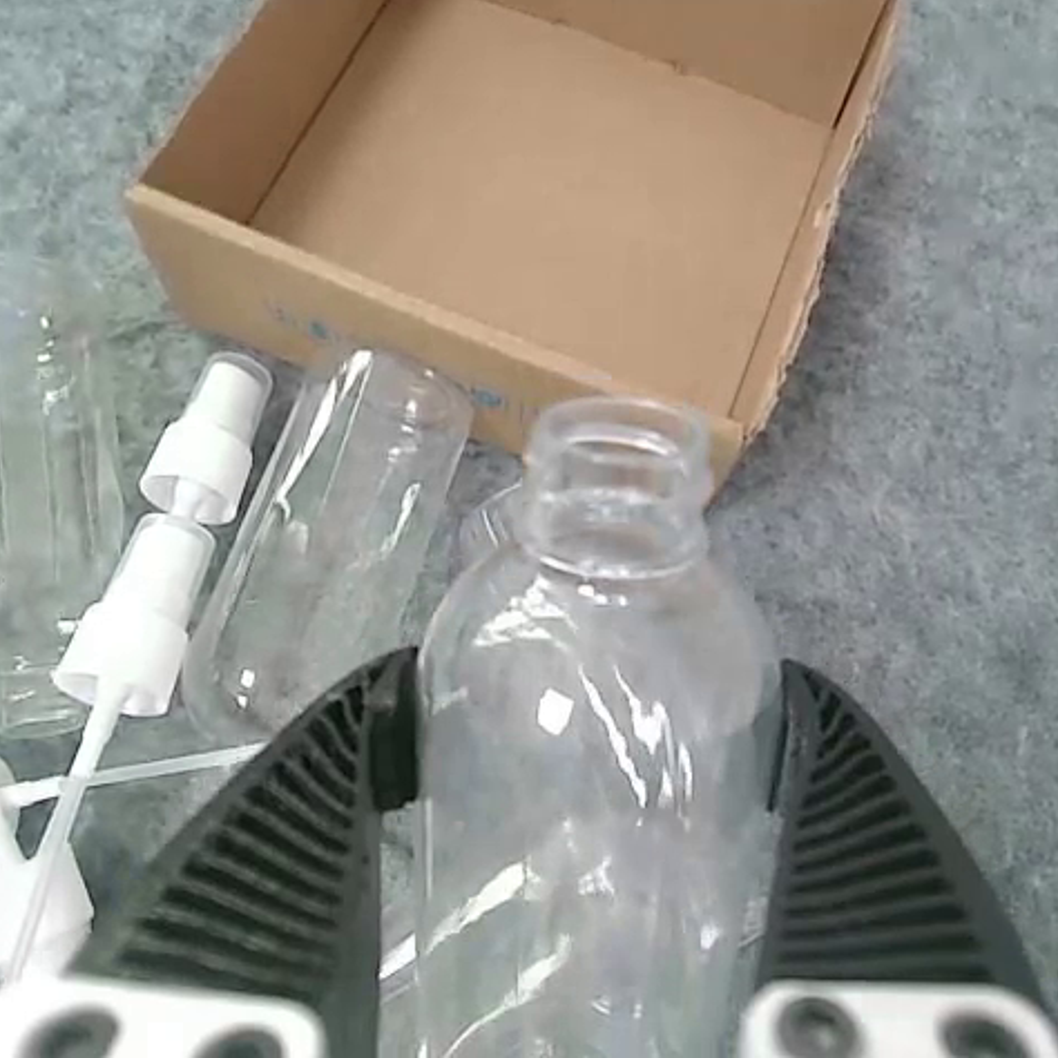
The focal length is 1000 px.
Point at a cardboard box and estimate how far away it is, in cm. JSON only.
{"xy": [309, 286], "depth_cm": 24.8}
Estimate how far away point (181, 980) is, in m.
0.079
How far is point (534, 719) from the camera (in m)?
0.132
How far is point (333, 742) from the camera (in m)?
0.111
